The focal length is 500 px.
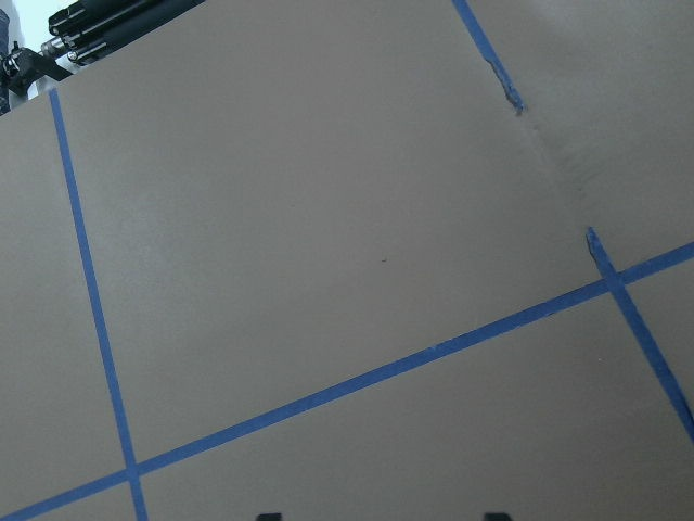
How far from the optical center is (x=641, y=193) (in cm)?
36.1

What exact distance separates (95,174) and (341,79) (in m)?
0.258

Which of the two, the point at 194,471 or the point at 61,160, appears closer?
the point at 194,471

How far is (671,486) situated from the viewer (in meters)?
0.320

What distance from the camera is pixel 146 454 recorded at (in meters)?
0.420

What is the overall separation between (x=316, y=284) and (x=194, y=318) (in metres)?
0.112

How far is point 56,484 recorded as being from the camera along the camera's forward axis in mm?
437

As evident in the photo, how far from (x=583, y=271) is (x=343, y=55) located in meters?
0.273

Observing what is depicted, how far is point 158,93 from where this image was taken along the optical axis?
497 millimetres

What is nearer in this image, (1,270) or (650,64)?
(650,64)

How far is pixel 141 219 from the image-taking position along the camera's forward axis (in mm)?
471

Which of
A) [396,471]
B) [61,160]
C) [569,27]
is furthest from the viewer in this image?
[61,160]

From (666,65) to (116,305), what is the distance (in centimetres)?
49.2

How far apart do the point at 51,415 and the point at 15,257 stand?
0.164m

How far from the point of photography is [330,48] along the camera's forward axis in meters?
0.455

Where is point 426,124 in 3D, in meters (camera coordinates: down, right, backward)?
(-0.115, 0.065, -0.416)

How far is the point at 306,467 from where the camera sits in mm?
384

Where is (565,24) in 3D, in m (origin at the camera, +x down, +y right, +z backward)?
(-0.191, 0.174, -0.402)

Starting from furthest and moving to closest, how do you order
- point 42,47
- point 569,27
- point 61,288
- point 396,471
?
point 42,47 → point 61,288 → point 569,27 → point 396,471

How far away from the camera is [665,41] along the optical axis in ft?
1.243

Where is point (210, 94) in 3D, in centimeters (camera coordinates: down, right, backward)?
(-16.0, -13.0, -48.0)

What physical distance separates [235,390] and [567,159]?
1.038 ft

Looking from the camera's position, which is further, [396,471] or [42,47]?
[42,47]
